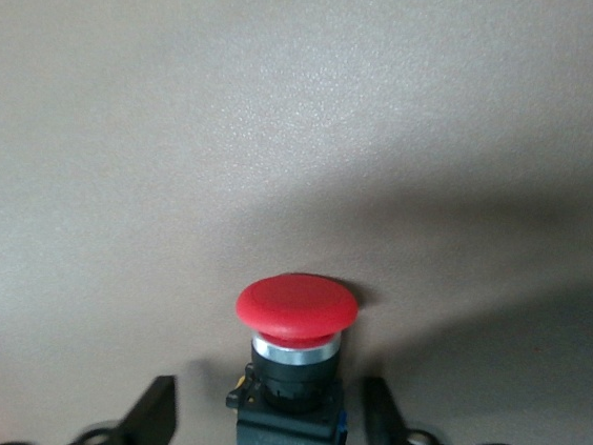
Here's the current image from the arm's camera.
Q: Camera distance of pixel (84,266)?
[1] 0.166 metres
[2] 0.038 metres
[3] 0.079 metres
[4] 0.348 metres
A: 1
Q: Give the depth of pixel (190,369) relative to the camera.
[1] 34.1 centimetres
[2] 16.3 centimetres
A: 2
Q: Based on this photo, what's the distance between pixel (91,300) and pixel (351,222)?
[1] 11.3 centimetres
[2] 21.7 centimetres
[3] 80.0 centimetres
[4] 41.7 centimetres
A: 1
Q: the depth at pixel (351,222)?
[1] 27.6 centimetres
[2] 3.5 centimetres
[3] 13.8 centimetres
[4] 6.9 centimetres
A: 3
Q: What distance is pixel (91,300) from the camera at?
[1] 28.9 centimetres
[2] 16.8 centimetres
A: 2
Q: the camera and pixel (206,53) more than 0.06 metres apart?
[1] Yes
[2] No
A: 1
